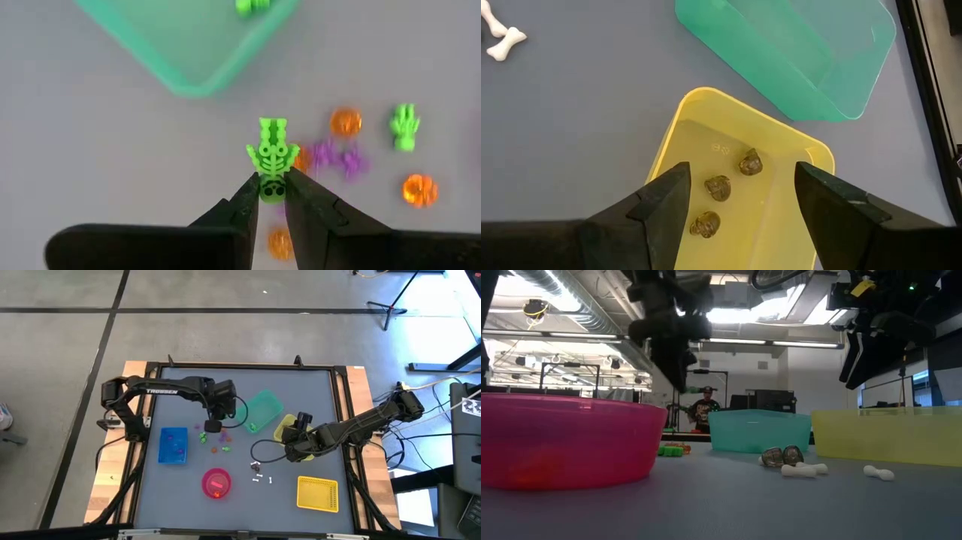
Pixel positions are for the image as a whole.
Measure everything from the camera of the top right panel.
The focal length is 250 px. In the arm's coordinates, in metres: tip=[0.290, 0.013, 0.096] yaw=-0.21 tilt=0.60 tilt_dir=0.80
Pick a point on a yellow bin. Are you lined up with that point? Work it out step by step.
Yellow bin: pixel (774, 215)
Spot straight below the gripper: (690, 173)
Offset right in the image ≈ 0.073 m
Offset up in the image ≈ -0.036 m
Image right, in the arm's axes = (cos(yaw), sin(yaw)) = (cos(-0.21), sin(-0.21)) = (0.978, -0.208)
Image up, in the arm's axes = (-sin(yaw), cos(yaw)) = (0.208, 0.978)
Move = offset right * image right + offset up * image up = 0.073 * (0.978, -0.208) + (-0.036) * (0.208, 0.978) = (0.064, -0.050) m
New position = tip + move = (0.290, 0.013) + (0.064, -0.050) = (0.354, -0.037) m
Length of the move = sqrt(0.064^2 + (-0.050)^2) = 0.081 m
Lined up (within 0.02 m)? 0.081 >= 0.02, so no
